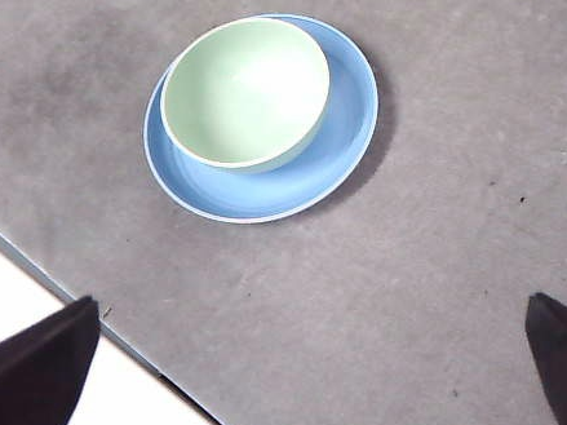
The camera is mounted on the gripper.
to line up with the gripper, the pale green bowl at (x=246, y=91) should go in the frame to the right.
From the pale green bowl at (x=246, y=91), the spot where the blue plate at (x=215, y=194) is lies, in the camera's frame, 0.022 m to the left, 0.089 m down and 0.029 m back.
